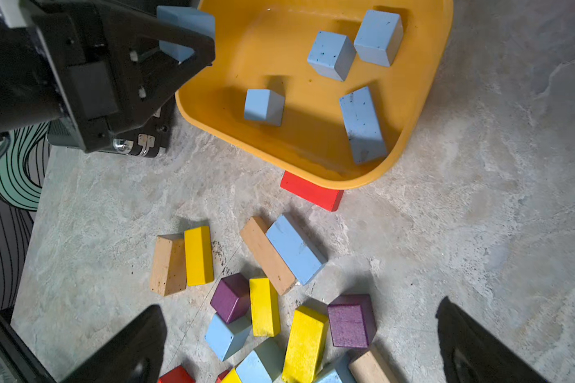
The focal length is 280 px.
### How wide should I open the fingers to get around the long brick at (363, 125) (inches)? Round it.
Around 1 inch

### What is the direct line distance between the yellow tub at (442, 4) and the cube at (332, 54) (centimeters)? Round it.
Around 9 centimeters

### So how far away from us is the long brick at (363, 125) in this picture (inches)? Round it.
Around 9 inches

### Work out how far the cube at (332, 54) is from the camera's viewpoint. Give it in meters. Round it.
Around 0.25 meters

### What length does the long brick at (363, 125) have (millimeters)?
Around 60 millimeters

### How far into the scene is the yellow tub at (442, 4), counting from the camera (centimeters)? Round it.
Around 19 centimeters

